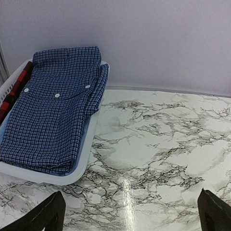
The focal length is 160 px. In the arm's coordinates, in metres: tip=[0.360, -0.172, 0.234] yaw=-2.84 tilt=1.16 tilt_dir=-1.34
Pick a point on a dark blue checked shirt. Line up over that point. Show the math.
Dark blue checked shirt: pixel (52, 111)
Spot straight below the gripper: (113, 226)
Error right in the picture: about -0.157 m
Error up in the picture: about 0.220 m
Picture right, in the arm's axes = (cos(yaw), sin(yaw)) = (cos(-2.84), sin(-2.84)) = (-0.955, -0.297)
Picture up, in the arm's axes = (-sin(yaw), cos(yaw)) = (0.297, -0.955)
Move = error right * picture right + error up * picture up = -0.157 * (-0.955, -0.297) + 0.220 * (0.297, -0.955) = (0.215, -0.163) m
Target = tip + move = (0.360, -0.172) + (0.215, -0.163) = (0.575, -0.335) m
Distance to move = sqrt(0.215^2 + (-0.163)^2) = 0.270 m
Already lined up (within 0.02 m)? 0.270 >= 0.02, so no
